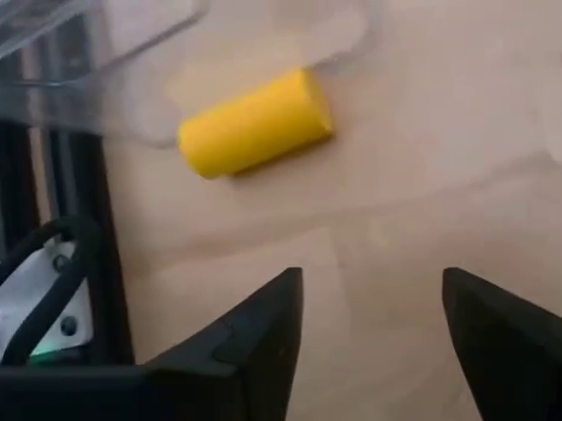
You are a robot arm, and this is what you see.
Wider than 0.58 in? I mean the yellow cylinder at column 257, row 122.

Yep.

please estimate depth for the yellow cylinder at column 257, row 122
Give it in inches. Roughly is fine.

6 in.

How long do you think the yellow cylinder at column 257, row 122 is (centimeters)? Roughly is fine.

6 cm.

